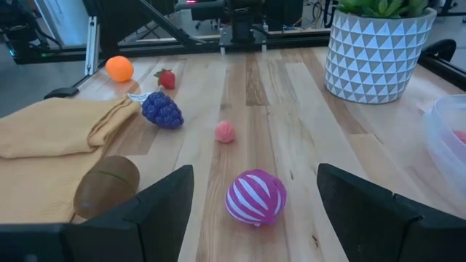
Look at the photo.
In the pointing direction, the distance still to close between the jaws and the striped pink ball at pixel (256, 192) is 6.8 cm.
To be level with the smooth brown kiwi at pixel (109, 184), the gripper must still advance 9.0 cm.
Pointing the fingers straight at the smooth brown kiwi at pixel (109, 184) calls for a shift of 12.5 cm to the left and 6.5 cm down.
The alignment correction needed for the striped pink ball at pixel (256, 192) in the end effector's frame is 0.8 cm to the right and 5.8 cm down.
